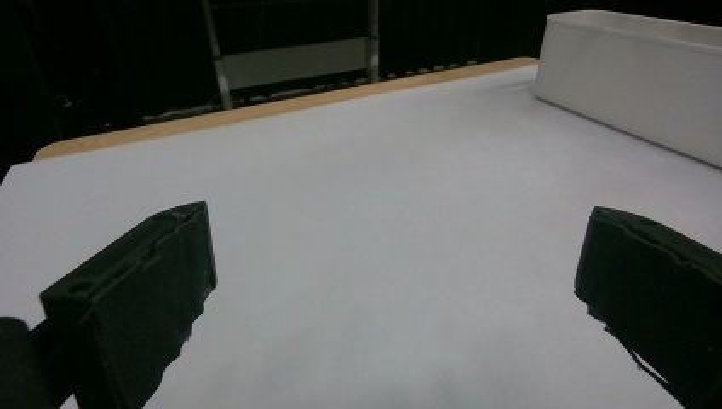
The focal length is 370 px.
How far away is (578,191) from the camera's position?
0.992ft

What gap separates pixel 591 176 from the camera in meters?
0.322

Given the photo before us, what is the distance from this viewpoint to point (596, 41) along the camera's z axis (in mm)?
381

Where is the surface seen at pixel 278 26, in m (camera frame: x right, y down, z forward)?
(-0.407, -0.881, 1.816)

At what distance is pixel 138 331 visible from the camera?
63 mm

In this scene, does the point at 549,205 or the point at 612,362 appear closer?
the point at 612,362

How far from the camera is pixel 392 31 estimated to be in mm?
2336

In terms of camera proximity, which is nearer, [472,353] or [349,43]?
[472,353]

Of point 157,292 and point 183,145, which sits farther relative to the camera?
point 183,145

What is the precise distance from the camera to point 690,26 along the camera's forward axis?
0.382 m

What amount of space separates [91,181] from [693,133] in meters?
0.538

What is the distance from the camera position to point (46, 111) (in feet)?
3.741

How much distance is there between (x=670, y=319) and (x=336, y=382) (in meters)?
0.141

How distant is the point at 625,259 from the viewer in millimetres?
74

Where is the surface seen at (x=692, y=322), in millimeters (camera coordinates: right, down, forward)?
(57, 20, 63)

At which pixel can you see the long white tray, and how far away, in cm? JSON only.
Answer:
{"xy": [634, 77], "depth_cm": 36.1}

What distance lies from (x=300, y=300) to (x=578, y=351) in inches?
5.85

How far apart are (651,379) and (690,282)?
0.156 m
